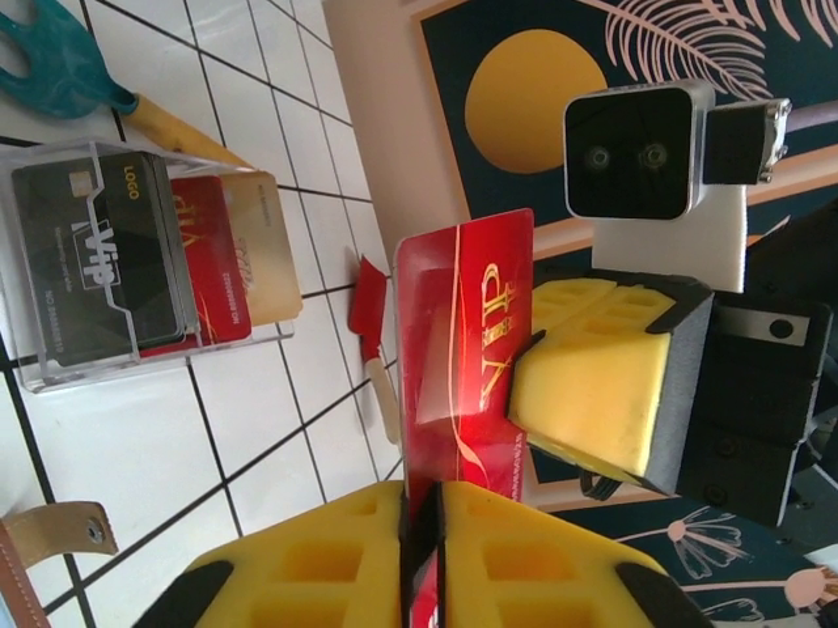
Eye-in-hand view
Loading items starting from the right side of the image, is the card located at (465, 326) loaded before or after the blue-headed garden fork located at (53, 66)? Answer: before
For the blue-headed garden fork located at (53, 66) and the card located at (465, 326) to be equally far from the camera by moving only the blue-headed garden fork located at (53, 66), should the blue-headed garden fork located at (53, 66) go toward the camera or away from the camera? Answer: toward the camera
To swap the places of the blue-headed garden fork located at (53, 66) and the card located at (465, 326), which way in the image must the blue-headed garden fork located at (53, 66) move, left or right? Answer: right
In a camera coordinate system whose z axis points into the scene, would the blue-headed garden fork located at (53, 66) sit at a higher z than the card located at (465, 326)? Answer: yes
